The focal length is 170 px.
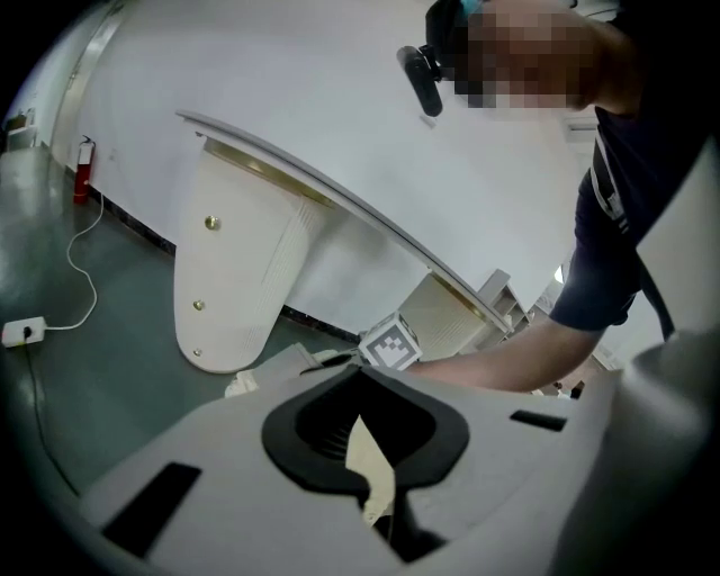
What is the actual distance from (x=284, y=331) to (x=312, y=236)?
2.234 ft

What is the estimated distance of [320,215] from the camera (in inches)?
14.60

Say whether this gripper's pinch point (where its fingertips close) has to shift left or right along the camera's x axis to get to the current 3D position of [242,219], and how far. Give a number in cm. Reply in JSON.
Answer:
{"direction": "left", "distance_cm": 23.1}

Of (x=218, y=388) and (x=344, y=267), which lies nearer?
(x=218, y=388)

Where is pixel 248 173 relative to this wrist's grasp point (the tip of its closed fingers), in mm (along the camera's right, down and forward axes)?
(-202, -246, 119)

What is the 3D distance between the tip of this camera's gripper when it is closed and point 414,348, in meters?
0.121

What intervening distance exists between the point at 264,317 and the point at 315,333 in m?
0.563

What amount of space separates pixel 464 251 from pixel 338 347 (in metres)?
0.986

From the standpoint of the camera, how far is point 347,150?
24.82 inches

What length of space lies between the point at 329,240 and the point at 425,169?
0.593 metres

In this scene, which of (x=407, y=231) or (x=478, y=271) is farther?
(x=478, y=271)

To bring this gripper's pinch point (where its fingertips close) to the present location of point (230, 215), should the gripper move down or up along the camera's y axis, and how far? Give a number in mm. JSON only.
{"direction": "up", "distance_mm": 184}

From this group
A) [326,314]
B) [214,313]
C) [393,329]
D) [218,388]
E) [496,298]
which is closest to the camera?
[393,329]

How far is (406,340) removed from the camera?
211 millimetres

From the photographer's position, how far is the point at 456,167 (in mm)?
708

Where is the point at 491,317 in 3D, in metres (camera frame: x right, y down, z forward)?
(0.356, 0.088, 0.395)

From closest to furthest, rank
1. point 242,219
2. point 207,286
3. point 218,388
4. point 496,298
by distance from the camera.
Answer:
point 242,219 → point 207,286 → point 218,388 → point 496,298

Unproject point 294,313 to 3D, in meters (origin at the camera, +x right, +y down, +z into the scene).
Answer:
(-0.395, 0.164, 0.960)

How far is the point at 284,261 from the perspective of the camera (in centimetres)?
38.7

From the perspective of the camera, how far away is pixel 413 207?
2.582 feet

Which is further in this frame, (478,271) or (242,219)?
(478,271)

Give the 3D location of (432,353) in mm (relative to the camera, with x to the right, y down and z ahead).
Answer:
(254, 242, 552)

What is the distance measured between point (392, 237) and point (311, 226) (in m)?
0.199

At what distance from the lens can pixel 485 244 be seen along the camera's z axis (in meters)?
0.941

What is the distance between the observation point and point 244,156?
20.8cm

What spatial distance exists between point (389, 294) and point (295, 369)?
2.616 ft

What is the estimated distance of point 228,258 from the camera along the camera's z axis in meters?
0.300
